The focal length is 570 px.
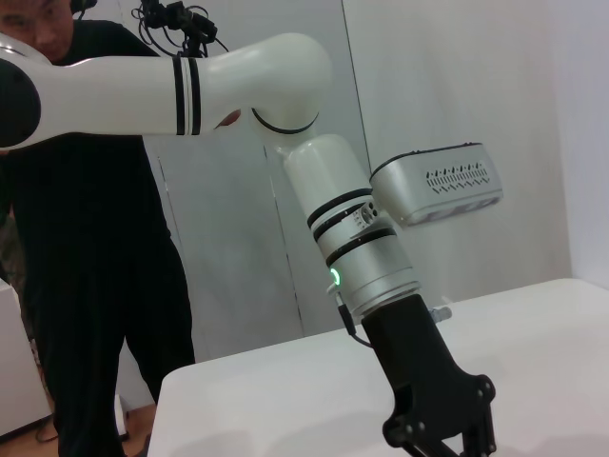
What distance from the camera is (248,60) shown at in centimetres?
45.8

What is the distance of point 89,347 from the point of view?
126.2 cm

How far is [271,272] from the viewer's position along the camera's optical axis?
7.004 feet

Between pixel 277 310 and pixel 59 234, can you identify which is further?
pixel 277 310

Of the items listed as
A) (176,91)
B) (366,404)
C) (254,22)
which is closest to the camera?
(176,91)

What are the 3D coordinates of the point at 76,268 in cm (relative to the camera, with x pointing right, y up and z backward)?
(-49.5, -7.9, -122.9)

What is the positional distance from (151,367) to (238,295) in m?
0.719

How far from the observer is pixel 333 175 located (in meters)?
0.453

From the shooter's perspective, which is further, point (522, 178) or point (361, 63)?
point (361, 63)

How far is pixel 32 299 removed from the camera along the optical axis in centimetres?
123.2

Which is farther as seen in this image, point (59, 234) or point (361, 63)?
point (361, 63)

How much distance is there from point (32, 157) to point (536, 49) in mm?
1003

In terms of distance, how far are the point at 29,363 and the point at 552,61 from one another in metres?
2.039

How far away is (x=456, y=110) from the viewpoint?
140.5cm

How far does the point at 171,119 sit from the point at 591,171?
1.806 ft

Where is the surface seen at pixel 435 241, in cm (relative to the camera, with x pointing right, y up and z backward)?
(36.5, -3.2, -168.6)

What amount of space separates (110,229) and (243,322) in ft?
3.160

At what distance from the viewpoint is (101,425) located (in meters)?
1.300

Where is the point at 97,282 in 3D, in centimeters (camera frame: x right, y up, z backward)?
(-46.0, -11.2, -125.1)

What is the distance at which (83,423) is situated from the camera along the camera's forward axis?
127.4 cm

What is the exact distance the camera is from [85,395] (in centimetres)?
127.3

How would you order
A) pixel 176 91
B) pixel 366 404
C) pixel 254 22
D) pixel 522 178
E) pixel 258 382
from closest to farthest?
1. pixel 176 91
2. pixel 366 404
3. pixel 258 382
4. pixel 522 178
5. pixel 254 22

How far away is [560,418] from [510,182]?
2.639 ft
